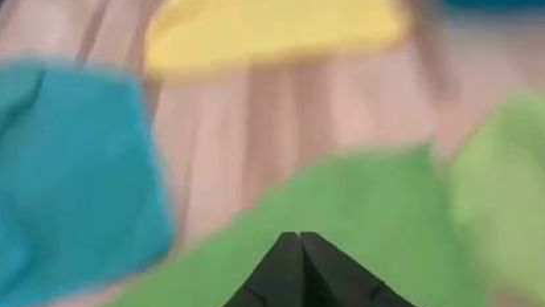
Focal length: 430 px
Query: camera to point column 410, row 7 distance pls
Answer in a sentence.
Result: From where the picture was taken, point column 410, row 7 is about 0.511m away.
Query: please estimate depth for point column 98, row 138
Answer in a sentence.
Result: The depth of point column 98, row 138 is 0.387m.
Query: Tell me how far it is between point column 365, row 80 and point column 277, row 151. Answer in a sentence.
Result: The direct distance between point column 365, row 80 and point column 277, row 151 works out to 0.126m.
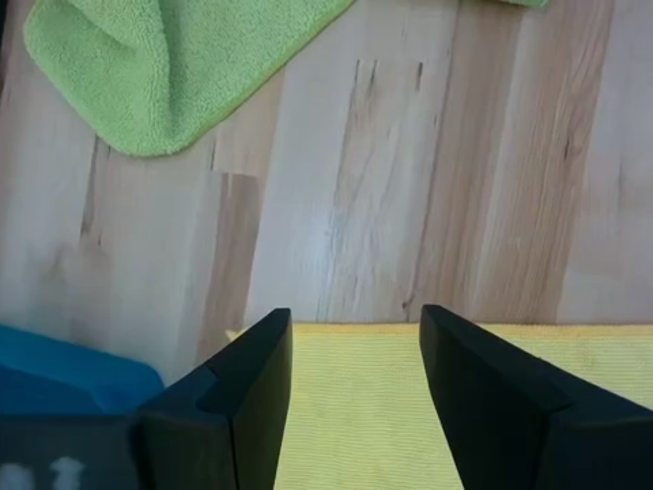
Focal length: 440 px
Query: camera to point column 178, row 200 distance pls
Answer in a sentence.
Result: From where the picture was taken, point column 178, row 200 is about 0.285m away.
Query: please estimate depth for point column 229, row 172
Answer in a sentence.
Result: The depth of point column 229, row 172 is 0.279m.
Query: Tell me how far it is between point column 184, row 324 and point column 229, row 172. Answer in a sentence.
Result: The direct distance between point column 184, row 324 and point column 229, row 172 works out to 0.102m.
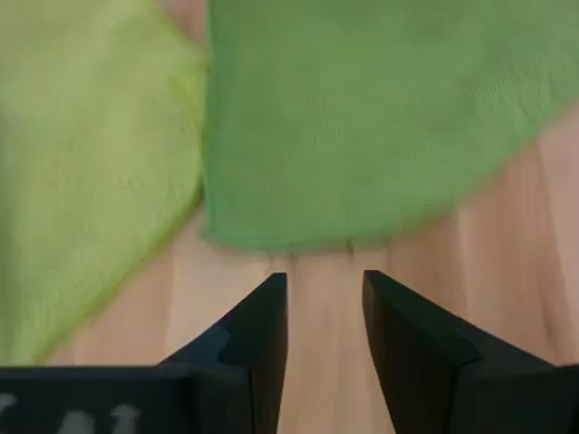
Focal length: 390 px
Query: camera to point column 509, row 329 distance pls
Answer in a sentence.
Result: From where the picture was taken, point column 509, row 329 is about 0.167m away.
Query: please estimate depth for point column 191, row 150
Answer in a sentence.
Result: The depth of point column 191, row 150 is 0.194m.
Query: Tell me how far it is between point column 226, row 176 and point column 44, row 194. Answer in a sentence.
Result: The direct distance between point column 226, row 176 and point column 44, row 194 works out to 0.089m.
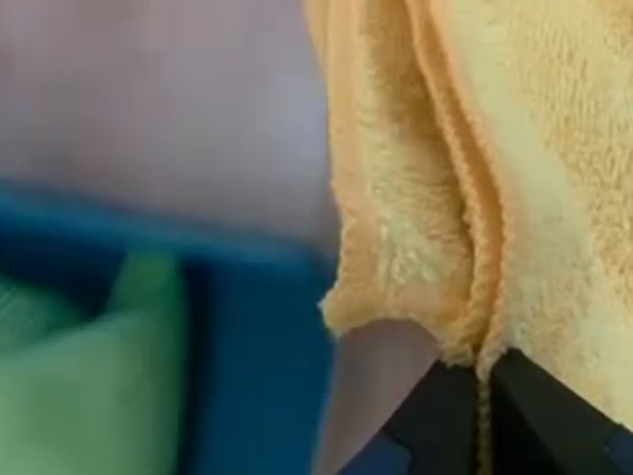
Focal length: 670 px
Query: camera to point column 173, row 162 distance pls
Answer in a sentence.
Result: From where the picture was taken, point column 173, row 162 is about 0.203m away.
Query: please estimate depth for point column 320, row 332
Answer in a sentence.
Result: The depth of point column 320, row 332 is 0.201m.
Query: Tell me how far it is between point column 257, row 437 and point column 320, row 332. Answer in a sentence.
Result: The direct distance between point column 257, row 437 and point column 320, row 332 works out to 0.040m.
